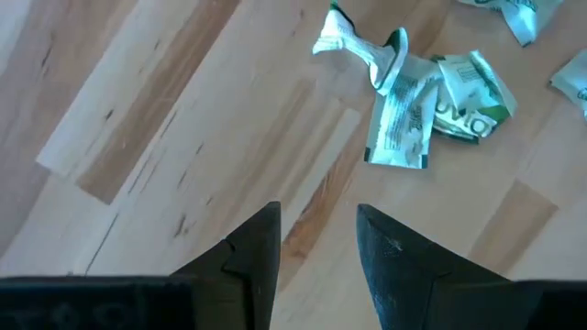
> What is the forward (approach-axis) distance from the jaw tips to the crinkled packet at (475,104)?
6 cm
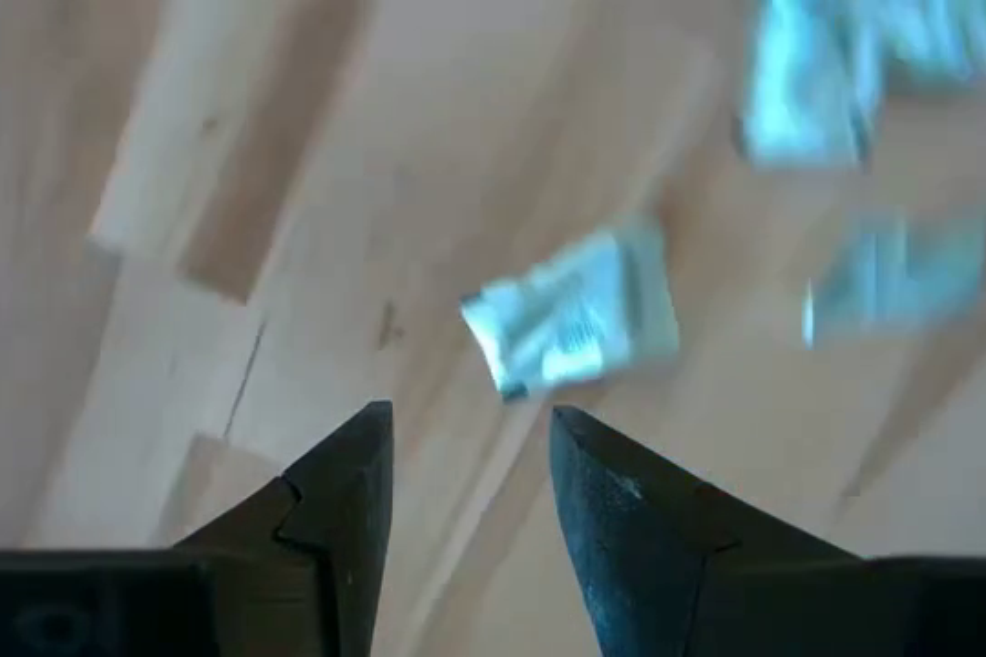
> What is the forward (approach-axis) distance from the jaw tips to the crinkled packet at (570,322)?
6 cm
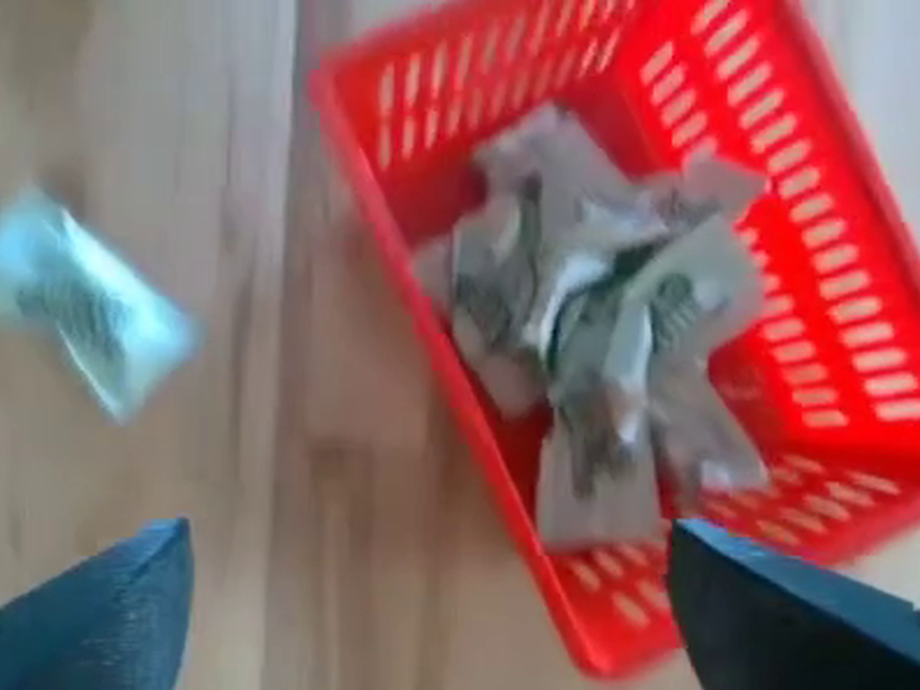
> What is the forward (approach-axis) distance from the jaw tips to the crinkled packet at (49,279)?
11 cm
